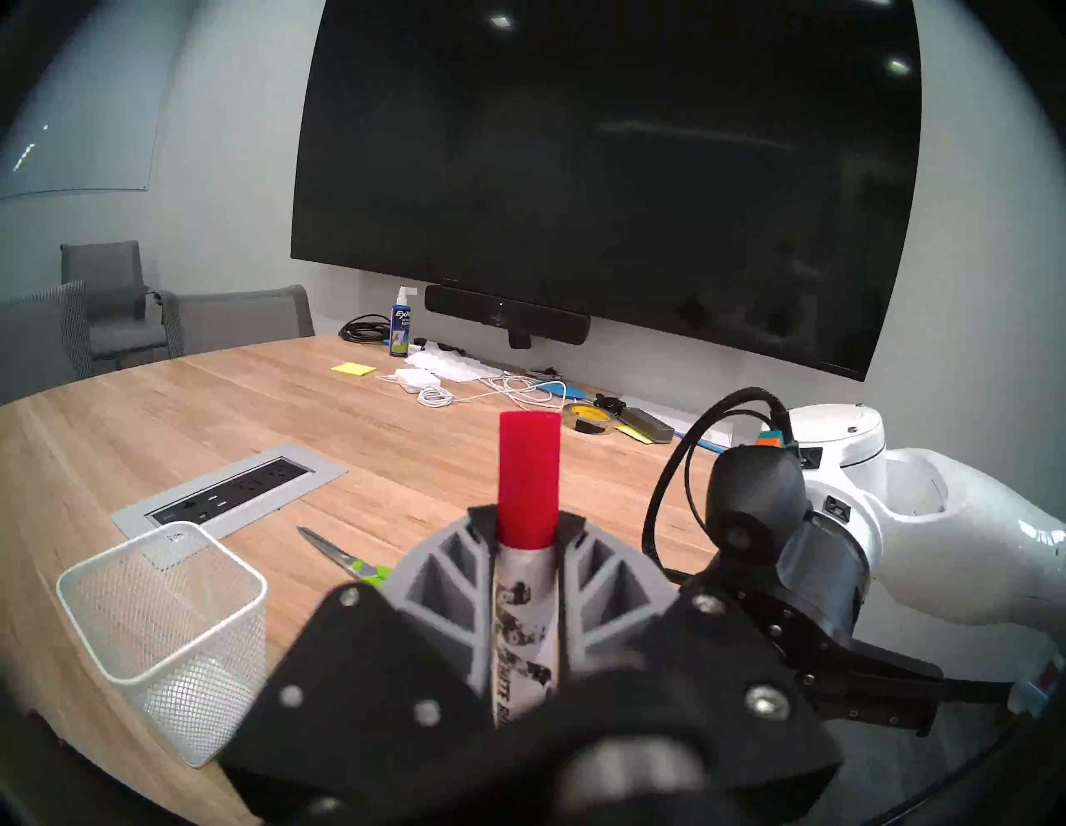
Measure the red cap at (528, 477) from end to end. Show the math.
Actual span: about 3.7 cm
Opposite edges: (527, 549), (530, 411)
Span in the image = sqrt((530 - 527)^2 + (549 - 411)^2) = 138 px
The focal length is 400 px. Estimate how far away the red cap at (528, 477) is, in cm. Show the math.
Depth = focal length * actual span / span in the image = 400 * 3.7 / 138 = 10.7 cm
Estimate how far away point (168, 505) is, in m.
0.371
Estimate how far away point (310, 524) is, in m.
0.405
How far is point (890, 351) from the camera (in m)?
0.851
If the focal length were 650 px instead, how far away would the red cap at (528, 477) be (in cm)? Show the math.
Depth = focal length * actual span / span in the image = 650 * 3.7 / 138 = 17.4 cm
